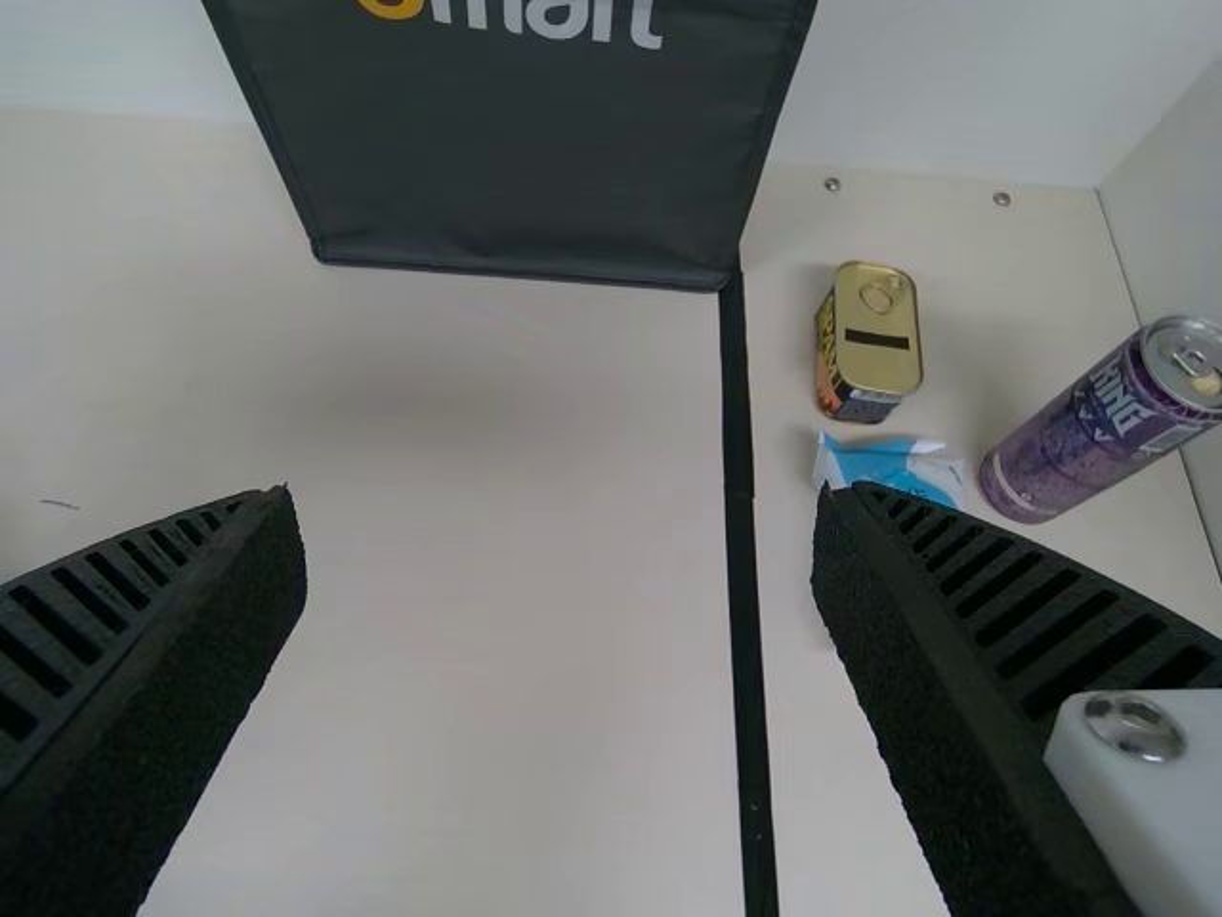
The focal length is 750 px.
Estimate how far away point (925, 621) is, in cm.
8.1
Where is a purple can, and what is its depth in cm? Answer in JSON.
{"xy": [1152, 396], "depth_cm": 35.3}
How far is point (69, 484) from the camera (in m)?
0.445
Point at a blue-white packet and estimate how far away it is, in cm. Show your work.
Location: (913, 467)
Opposite edges: (815, 457), (965, 478)
Size in the image = sqrt((965 - 815)^2 + (478 - 457)^2) = 151 px
Physical size: about 8.6 cm
Distance = focal length * physical size / size in the image = 750 * 8.6 / 151 = 42.7 cm
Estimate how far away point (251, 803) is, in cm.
38.0
